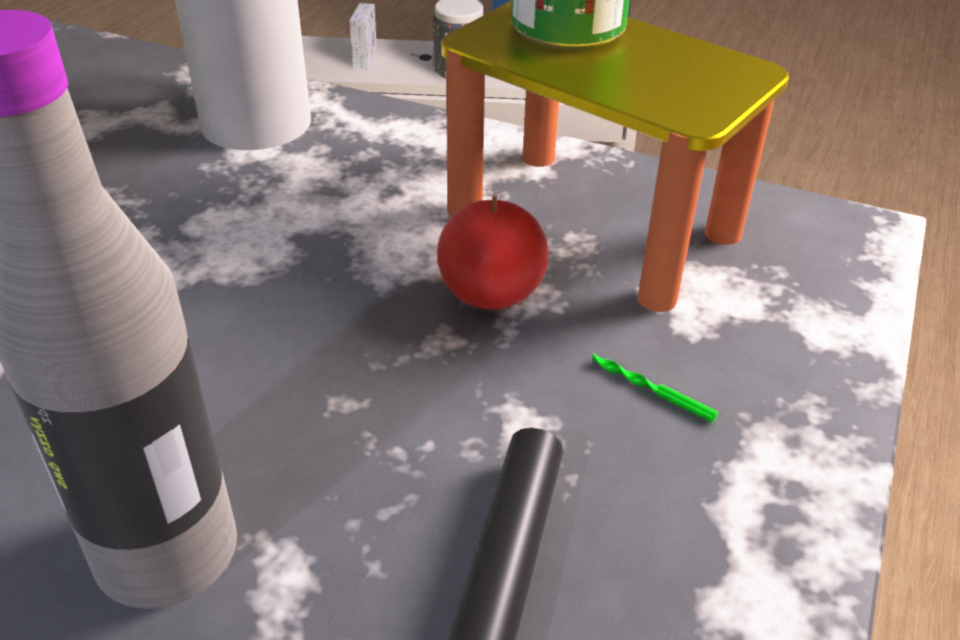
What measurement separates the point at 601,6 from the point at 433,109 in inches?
8.45

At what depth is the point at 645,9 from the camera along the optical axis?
3073 mm

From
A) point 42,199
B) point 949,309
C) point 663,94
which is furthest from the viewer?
point 949,309

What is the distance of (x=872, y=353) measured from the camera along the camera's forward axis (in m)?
0.507

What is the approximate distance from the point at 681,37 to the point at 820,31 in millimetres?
2708

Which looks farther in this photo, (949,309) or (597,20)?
(949,309)

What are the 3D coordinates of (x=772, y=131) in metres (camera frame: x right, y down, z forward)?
(0.766, -0.494, 2.498)

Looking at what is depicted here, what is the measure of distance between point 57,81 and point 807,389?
37.4 cm

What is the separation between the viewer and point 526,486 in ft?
1.323

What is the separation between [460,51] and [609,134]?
3.951 ft

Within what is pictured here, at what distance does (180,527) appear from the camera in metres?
0.363

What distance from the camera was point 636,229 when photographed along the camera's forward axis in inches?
23.18

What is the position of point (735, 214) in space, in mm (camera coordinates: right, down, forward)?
(151, -62, 564)

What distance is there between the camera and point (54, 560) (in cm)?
40.2

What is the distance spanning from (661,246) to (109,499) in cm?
29.7

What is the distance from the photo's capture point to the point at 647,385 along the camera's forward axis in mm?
480

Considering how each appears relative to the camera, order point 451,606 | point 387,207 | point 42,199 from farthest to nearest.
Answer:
point 387,207 > point 451,606 > point 42,199

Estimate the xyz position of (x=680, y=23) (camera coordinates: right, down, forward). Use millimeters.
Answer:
(630, -931, 2996)

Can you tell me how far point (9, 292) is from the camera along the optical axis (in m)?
0.289

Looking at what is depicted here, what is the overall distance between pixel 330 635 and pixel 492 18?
35.5 cm

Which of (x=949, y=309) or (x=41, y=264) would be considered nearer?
(x=41, y=264)

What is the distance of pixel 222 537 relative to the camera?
0.391 meters
